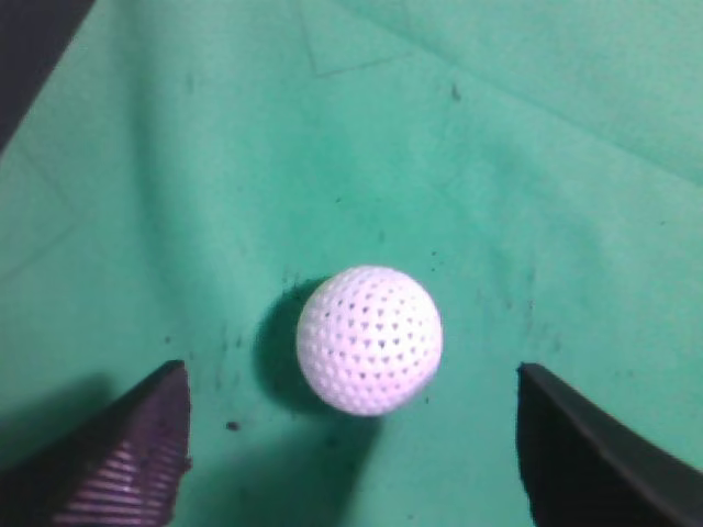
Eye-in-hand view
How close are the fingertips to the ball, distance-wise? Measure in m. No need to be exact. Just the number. 0.02
